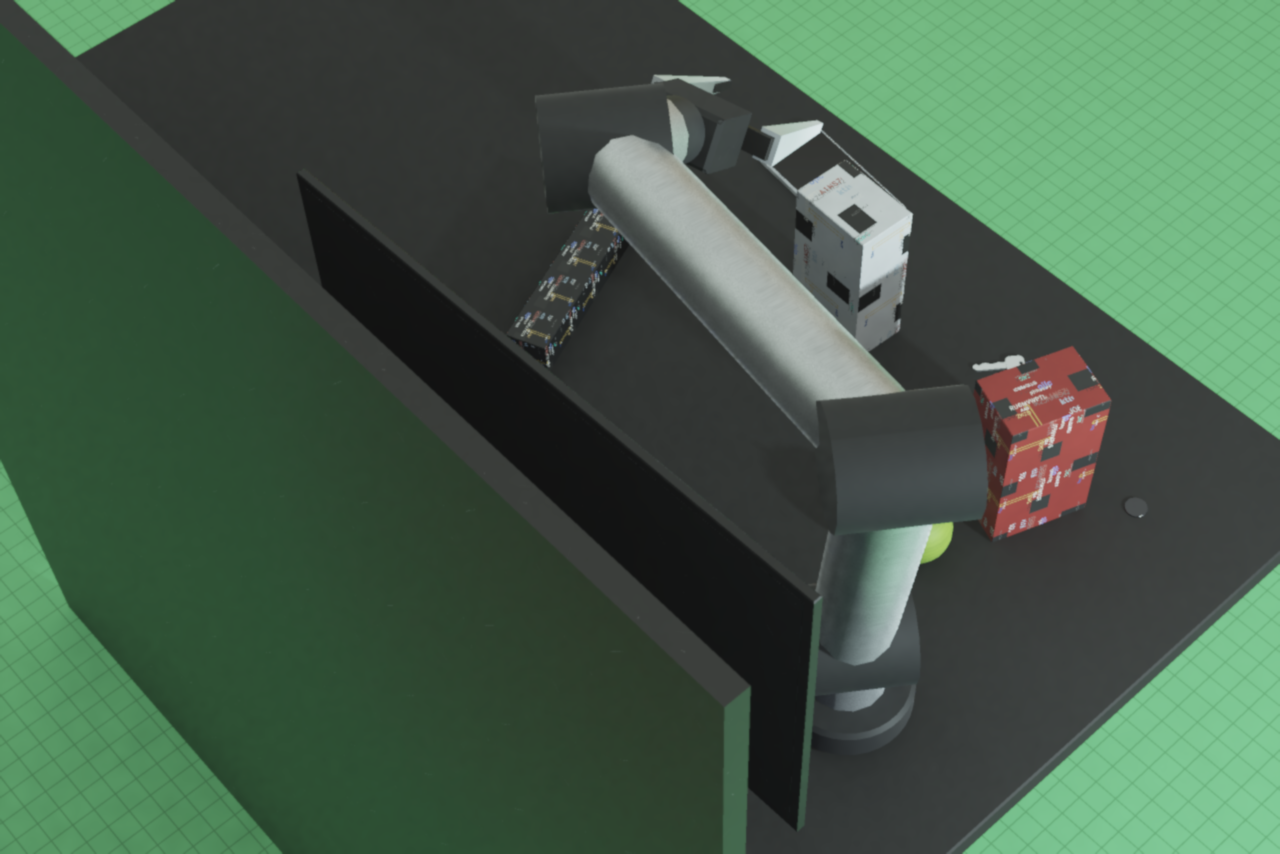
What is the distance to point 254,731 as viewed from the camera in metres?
2.371

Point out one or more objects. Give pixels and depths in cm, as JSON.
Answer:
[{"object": "box", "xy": [853, 252], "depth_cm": 193.9}]

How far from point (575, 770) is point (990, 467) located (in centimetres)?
57.9

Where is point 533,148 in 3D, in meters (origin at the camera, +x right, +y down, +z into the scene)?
(-0.114, -0.298, 2.241)

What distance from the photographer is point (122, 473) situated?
2110 millimetres

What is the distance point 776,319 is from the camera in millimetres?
1466

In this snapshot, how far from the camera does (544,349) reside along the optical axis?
2026mm

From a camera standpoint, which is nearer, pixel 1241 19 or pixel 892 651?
pixel 892 651

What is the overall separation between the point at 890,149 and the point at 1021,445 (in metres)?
1.714

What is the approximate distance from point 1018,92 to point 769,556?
233.4 cm

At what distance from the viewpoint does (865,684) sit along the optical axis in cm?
173.1

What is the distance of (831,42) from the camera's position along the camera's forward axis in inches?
142.20

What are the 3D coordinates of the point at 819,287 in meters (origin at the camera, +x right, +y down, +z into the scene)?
(0.174, -0.135, 2.029)

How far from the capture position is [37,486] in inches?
101.31

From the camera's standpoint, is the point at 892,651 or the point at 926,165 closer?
the point at 892,651

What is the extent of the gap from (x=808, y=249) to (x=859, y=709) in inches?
18.33

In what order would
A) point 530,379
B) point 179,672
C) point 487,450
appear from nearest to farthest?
point 487,450, point 530,379, point 179,672

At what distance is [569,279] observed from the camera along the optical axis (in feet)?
6.814
